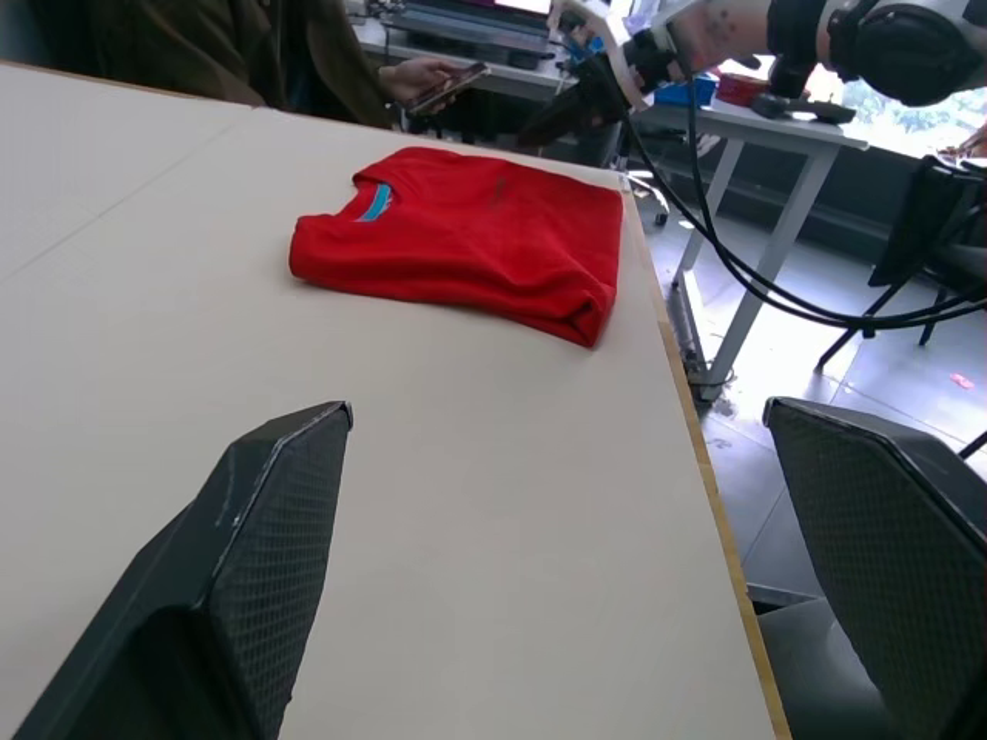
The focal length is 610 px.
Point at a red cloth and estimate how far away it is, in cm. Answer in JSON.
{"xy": [501, 238], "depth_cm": 44.7}
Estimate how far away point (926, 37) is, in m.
0.352
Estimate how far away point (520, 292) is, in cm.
38.3
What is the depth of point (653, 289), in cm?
44.0
